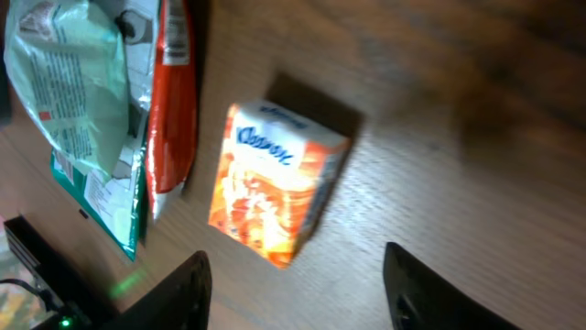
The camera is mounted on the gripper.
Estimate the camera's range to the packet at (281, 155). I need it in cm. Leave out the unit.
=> 12.9
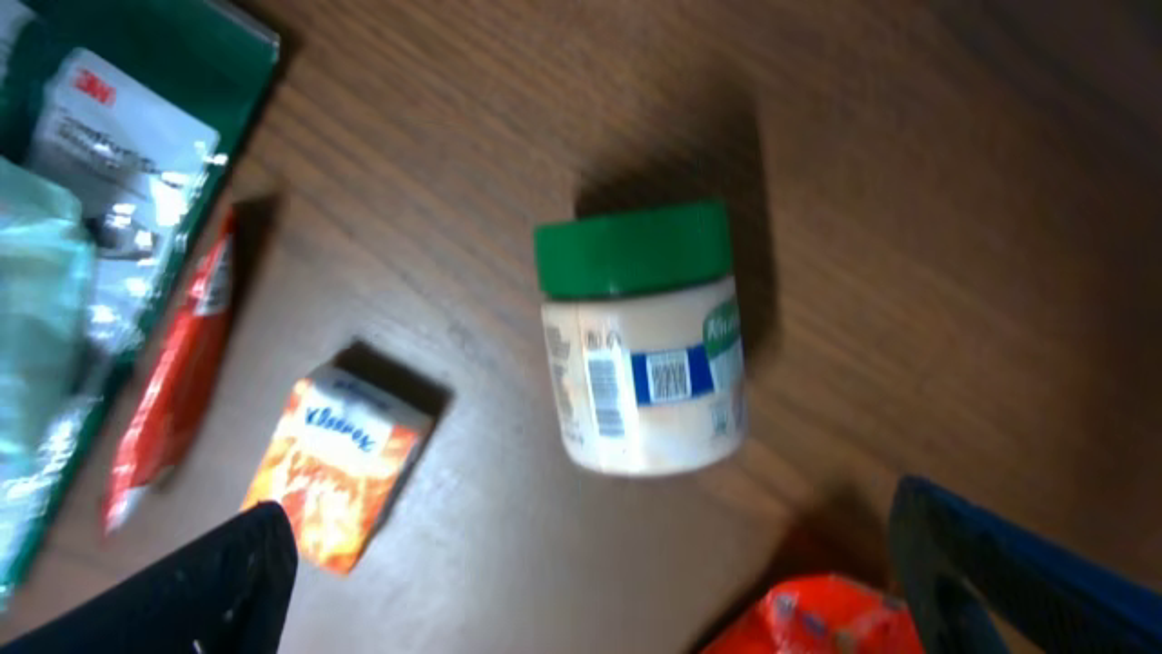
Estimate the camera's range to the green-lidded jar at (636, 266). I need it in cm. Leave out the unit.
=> 17.8
